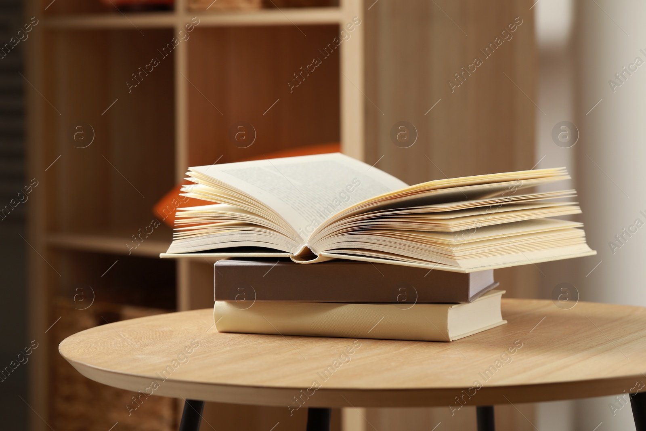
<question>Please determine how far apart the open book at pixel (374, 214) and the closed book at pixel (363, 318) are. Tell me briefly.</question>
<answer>That's roughly 7.1 cm.</answer>
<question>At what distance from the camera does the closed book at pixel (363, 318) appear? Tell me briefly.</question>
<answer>72.8 cm, roughly.</answer>
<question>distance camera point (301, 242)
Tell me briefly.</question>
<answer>I'd say 73.0 cm.</answer>
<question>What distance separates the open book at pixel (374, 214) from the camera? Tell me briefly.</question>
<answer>Somewhere near 71.3 cm.</answer>
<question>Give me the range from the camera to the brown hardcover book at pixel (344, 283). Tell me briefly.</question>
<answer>Approximately 73.1 cm.</answer>
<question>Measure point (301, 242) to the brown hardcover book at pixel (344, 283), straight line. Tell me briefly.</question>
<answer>I get 3.9 cm.</answer>
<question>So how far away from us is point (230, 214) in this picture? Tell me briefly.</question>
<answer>Roughly 75.5 cm from the viewpoint.</answer>
